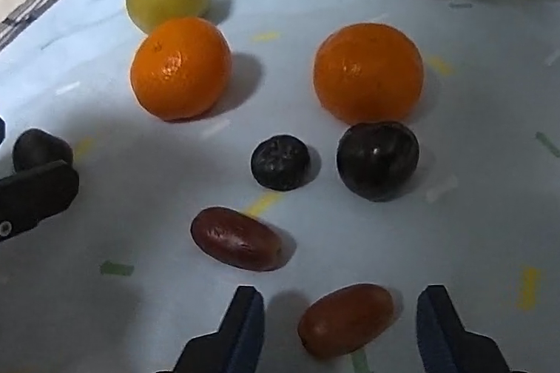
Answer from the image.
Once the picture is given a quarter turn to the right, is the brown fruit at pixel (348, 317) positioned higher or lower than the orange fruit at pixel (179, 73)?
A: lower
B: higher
A
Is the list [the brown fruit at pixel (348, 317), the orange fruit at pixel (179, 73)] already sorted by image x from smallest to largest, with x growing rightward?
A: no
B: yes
A
